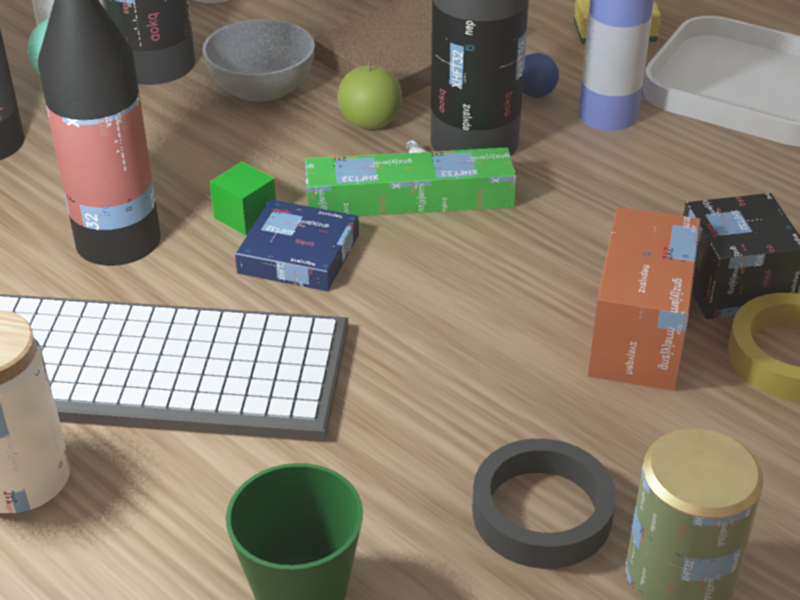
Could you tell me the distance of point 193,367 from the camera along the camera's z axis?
40.22 inches

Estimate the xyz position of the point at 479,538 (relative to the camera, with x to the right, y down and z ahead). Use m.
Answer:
(0.056, 0.167, 0.914)

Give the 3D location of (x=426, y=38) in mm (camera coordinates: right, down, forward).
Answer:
(28, -280, 1400)

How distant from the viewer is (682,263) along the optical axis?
40.04 inches

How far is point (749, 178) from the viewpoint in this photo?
4.080 feet

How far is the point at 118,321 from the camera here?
106.3cm

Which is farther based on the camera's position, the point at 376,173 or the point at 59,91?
the point at 376,173

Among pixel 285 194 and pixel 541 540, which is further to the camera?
pixel 285 194

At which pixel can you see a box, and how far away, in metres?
(742,252), 1.052 metres

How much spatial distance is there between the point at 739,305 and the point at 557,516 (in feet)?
0.90

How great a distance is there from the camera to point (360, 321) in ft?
3.57

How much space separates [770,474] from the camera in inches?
37.73

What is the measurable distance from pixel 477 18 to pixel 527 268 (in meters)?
0.23

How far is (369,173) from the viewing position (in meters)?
1.19

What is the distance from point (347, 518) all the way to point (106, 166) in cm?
39.6

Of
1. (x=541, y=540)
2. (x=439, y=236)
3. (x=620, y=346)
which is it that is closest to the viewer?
(x=541, y=540)

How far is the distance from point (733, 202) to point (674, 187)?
134 millimetres

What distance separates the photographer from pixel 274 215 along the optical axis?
1.16 metres
